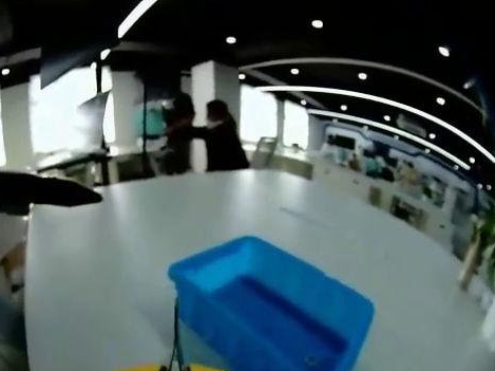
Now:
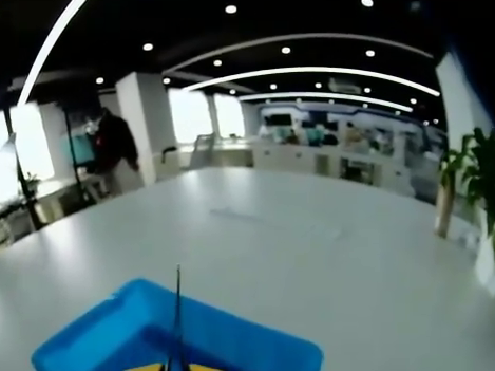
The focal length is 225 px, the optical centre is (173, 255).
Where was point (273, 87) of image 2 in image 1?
[343, 108]
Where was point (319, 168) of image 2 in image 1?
[372, 199]
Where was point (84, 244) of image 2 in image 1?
[168, 206]
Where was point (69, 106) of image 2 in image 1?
[148, 79]
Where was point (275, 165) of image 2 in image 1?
[333, 185]
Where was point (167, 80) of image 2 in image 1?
[242, 76]
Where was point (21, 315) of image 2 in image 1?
[110, 249]
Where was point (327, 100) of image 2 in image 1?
[392, 135]
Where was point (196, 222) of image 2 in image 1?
[270, 213]
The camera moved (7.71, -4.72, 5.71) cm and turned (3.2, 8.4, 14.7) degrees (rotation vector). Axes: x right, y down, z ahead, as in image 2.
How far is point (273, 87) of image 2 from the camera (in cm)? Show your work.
Match in image 1: (343, 108)
Lens distortion: too large to triangulate
Estimated depth: about 388.4 cm
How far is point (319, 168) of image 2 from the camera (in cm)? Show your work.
Match in image 1: (372, 199)
Lens distortion: too large to triangulate
Estimated depth: about 196.9 cm
